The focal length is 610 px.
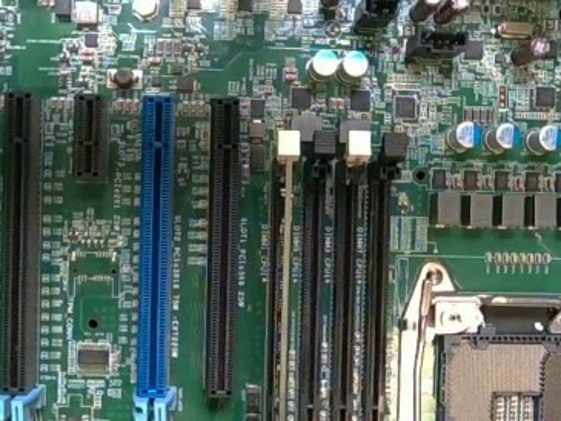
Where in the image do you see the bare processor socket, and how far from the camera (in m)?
(515,406), 0.199 m

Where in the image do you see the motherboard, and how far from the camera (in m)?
[99, 320], 0.186 m

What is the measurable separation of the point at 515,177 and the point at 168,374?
0.129m

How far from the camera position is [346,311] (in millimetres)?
194

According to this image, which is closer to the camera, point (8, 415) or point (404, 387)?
point (8, 415)

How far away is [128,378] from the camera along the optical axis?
0.610ft

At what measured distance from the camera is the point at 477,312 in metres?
0.199

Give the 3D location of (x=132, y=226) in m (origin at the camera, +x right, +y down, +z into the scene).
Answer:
(-0.047, 0.005, 0.188)

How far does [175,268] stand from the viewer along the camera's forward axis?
0.621 ft

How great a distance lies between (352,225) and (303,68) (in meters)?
0.053

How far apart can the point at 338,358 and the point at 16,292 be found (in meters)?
0.103

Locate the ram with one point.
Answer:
[282, 320]

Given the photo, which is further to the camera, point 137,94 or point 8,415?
point 137,94

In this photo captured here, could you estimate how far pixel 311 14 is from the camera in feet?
0.649

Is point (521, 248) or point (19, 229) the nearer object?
point (19, 229)

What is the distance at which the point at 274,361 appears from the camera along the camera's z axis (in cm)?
19.1

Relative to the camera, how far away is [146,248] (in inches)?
7.11

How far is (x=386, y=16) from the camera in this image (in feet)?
0.619

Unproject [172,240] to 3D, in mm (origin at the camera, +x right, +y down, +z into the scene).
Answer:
(-34, 9, 188)

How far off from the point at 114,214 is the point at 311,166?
2.49 inches
